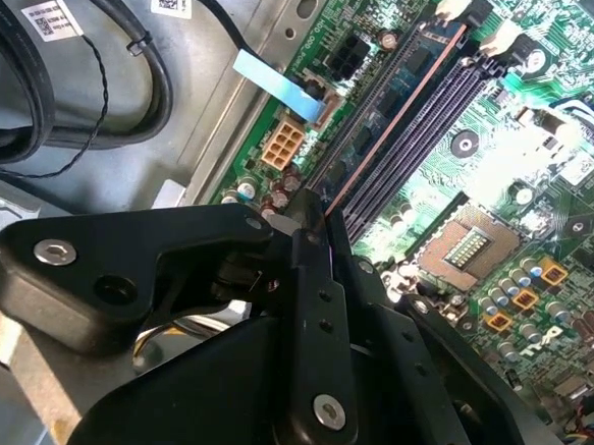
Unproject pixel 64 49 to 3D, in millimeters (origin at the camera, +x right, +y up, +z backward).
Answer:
(-96, 72, -167)

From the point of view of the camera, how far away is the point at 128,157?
18.8 cm

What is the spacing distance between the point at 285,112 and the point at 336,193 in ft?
0.13

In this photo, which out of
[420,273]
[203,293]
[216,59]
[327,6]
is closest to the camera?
[203,293]

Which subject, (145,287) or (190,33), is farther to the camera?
(190,33)

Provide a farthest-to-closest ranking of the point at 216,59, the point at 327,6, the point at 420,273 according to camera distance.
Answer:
the point at 420,273, the point at 216,59, the point at 327,6

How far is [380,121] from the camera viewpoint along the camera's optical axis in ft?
0.53

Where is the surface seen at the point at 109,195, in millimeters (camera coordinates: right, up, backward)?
(-91, 13, -197)

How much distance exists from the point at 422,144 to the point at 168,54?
0.365 feet

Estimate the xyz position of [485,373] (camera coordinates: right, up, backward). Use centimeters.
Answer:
(4.6, -3.6, -9.6)

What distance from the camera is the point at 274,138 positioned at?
0.519ft

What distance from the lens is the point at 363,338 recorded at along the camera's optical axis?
9.6 cm

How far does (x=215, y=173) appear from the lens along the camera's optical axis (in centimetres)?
18.7

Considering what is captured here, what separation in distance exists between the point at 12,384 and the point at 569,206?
0.705 feet

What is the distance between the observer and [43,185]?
0.19 meters

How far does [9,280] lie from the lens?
6.3 centimetres

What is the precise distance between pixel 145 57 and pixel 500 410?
0.17 m

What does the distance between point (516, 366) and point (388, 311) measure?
0.610ft

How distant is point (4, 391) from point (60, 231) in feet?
0.10

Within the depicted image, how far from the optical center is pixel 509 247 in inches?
7.67

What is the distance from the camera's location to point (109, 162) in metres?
0.19

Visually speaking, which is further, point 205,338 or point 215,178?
point 205,338
